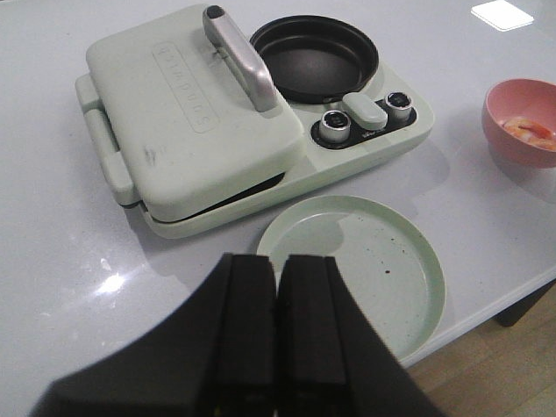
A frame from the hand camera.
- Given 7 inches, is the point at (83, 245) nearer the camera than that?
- No
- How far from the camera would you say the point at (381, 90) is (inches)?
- Maybe 20.8 inches.
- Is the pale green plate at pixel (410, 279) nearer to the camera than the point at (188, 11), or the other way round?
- It looks like the pale green plate at pixel (410, 279) is nearer.
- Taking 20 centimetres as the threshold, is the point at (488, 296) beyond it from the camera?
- Yes
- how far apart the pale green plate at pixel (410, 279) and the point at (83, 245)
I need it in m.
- About 0.338 metres, straight-line.
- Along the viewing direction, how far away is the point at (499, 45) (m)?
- 0.697 metres from the camera.
